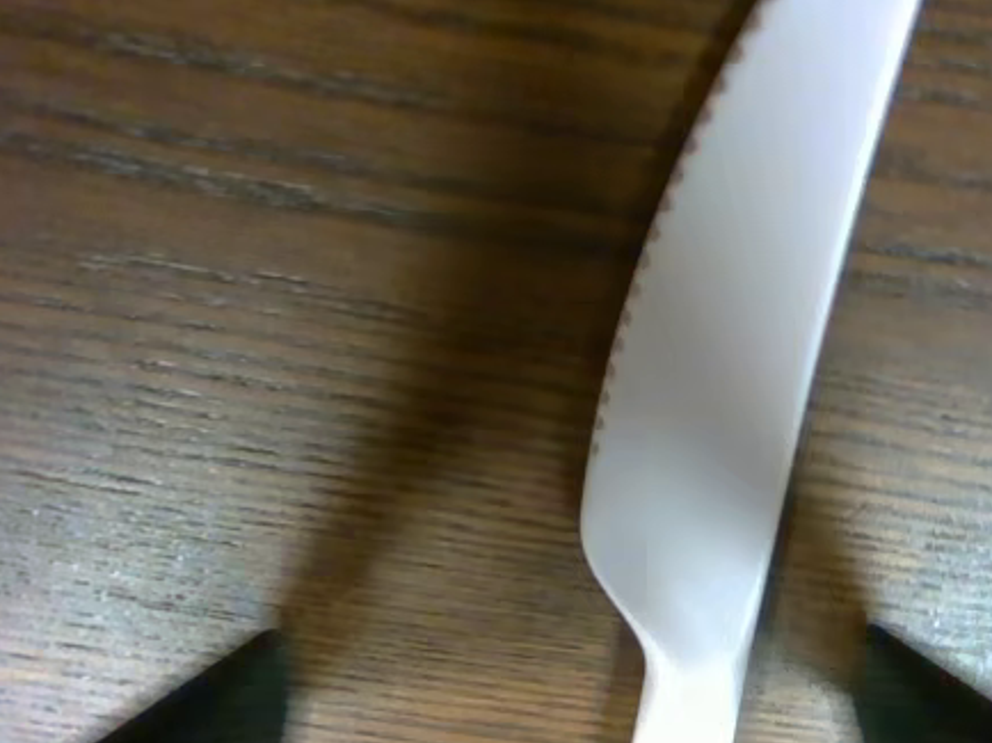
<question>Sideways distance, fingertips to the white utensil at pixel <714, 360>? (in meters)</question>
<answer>0.015 meters to the right</answer>
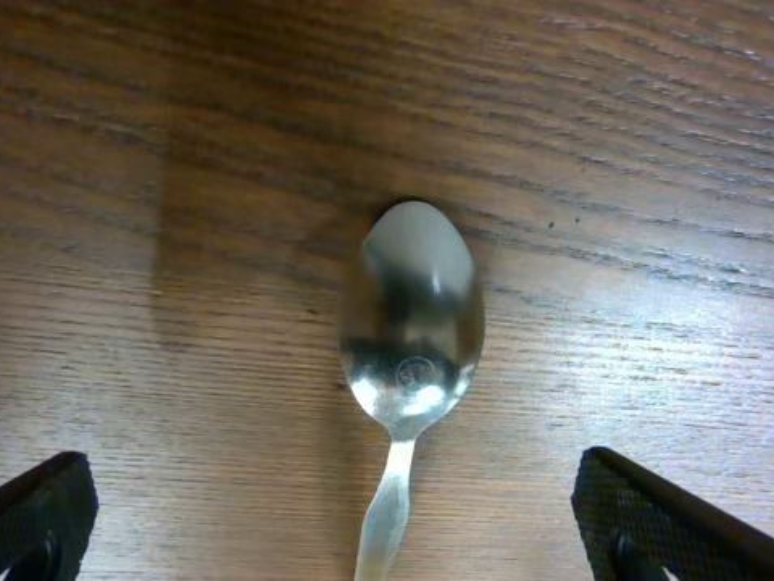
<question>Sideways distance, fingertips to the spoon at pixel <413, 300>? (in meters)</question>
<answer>0.014 meters to the right</answer>
